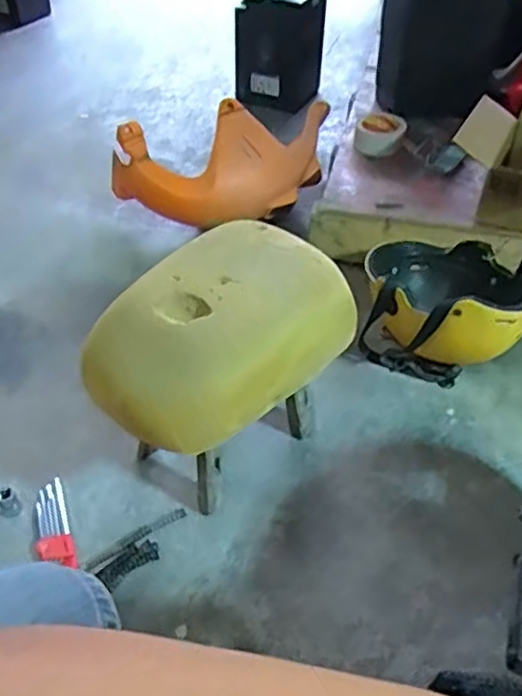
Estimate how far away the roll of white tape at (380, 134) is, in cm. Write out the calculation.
Opposite edges: (354, 132), (405, 132)
Real span: about 10.3 cm
Apparent span = 405 - 354 = 51 px
Focal length: about 650 px
Distance = focal length * real span / apparent span = 650 * 10.3 / 51 = 131.3 cm
